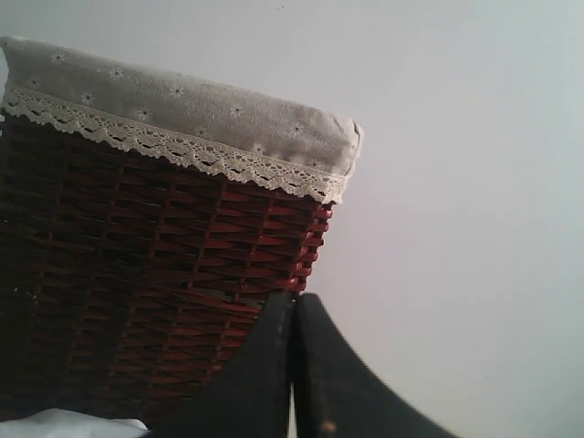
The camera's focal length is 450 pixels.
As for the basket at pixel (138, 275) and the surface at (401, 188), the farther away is the surface at (401, 188).
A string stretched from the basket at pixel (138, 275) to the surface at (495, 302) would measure 0.528 m.
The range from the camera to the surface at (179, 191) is 0.378 m.
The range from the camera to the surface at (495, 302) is 0.675 m.
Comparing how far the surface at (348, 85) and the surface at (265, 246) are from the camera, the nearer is the surface at (265, 246).
